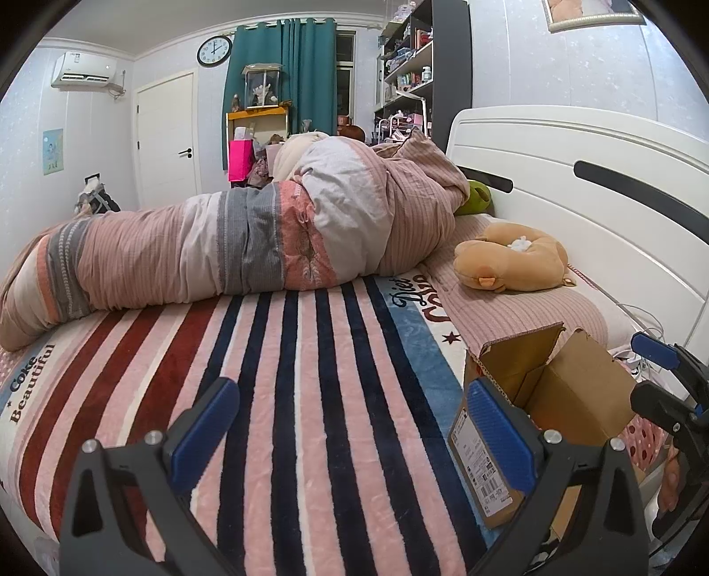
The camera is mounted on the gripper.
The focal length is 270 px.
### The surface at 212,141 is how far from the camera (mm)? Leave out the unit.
2320

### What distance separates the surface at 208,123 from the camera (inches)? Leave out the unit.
86.6

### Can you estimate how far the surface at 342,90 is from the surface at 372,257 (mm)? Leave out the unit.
2745

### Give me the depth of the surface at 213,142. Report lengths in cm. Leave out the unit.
233.0

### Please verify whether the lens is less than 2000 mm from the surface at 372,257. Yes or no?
Yes.

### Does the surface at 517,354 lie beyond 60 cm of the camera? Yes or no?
No.

